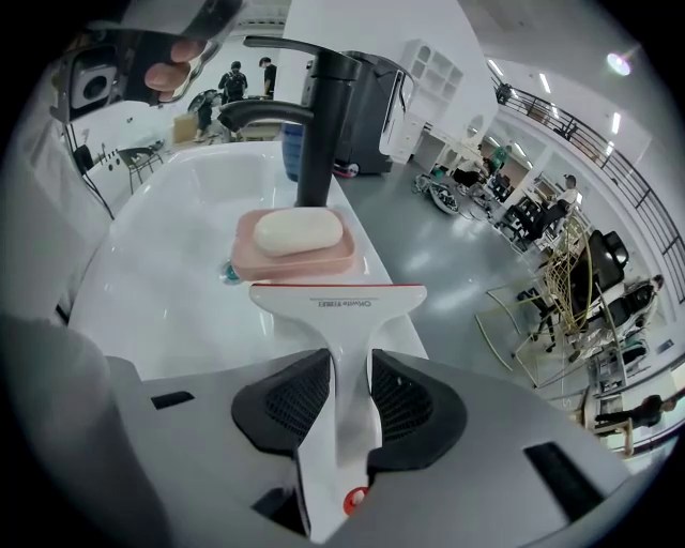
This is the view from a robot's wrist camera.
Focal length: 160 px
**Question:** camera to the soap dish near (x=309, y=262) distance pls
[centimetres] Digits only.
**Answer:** 14.6

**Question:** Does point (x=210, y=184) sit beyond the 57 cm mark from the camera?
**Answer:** No

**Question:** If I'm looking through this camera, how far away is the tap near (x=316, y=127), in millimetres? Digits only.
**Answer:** 121

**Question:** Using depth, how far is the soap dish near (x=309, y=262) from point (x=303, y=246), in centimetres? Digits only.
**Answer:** 1.6

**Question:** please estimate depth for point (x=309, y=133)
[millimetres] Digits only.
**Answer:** 126

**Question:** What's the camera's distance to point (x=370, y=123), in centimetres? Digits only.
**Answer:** 98.6

